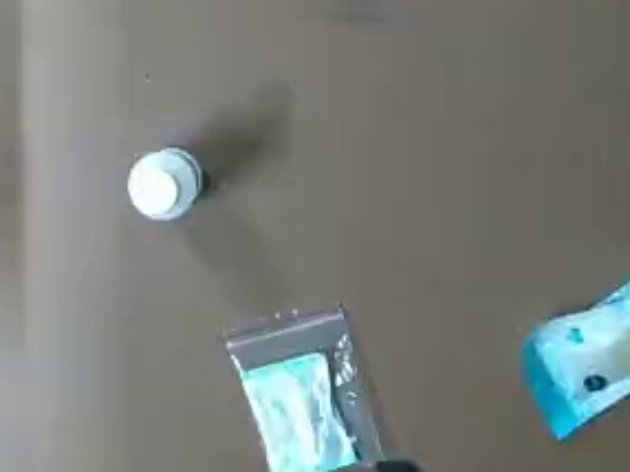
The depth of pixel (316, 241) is 638 millimeters.
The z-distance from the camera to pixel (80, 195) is 625 millimeters.
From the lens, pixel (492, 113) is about 631 millimeters away.
